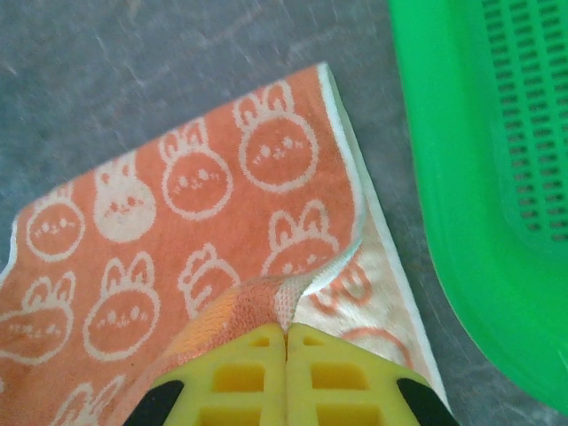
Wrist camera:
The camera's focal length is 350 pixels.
### Who's farther from the camera here, the point at x=17, y=61 or the point at x=520, y=200?
point at x=17, y=61

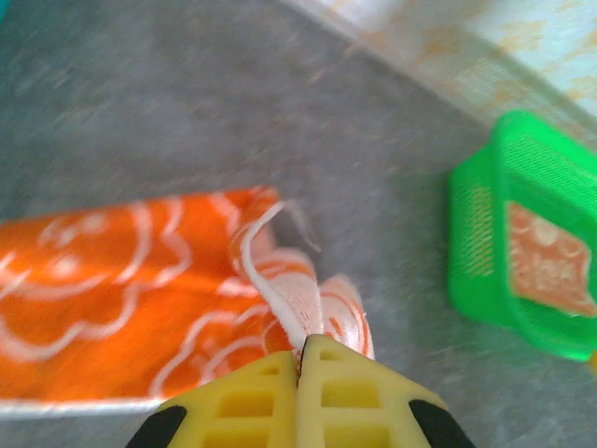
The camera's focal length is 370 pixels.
### Who's farther from the camera here, the point at x=38, y=19 or the point at x=396, y=108?
point at x=396, y=108

